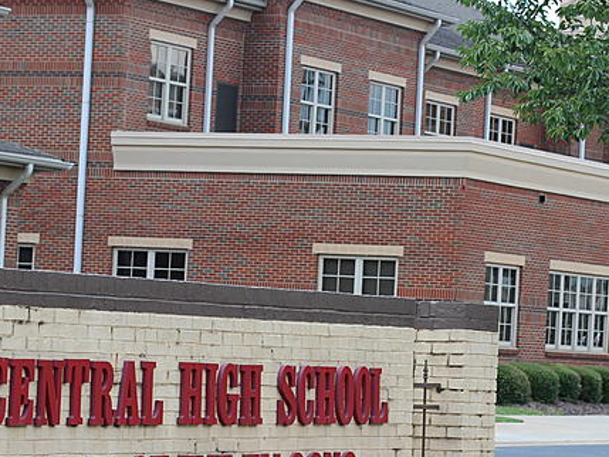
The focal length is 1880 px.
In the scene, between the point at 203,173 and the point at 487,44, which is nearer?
the point at 487,44

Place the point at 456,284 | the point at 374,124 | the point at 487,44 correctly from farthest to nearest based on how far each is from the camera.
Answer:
the point at 374,124
the point at 456,284
the point at 487,44

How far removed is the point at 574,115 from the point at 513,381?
20978 millimetres

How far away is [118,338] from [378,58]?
36.2 meters

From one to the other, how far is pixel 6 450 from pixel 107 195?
102ft

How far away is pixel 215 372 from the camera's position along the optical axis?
12.6 metres

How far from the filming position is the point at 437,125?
5094cm

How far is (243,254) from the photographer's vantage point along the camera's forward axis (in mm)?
40805

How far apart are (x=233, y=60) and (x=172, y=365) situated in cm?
3302

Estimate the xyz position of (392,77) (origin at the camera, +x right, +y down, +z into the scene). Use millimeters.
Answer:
(2257, -3872, 48291)

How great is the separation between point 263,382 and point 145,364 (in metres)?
1.19

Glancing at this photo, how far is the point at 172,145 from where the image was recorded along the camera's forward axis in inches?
1623

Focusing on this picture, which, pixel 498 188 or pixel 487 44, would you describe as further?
pixel 498 188

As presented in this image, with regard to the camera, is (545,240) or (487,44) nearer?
(487,44)

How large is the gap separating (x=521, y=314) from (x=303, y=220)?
5.58 meters

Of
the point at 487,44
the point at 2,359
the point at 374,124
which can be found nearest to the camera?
the point at 2,359

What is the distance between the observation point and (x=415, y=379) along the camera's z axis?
14.5m

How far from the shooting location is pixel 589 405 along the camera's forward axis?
1681 inches

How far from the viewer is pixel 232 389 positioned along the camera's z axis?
1271 centimetres

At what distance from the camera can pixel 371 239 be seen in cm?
3992

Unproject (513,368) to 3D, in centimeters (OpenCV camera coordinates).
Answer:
(452, 303, 4060)

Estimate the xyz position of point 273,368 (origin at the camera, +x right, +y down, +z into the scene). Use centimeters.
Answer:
(-22, 97, 1301)

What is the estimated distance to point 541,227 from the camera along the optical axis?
139ft
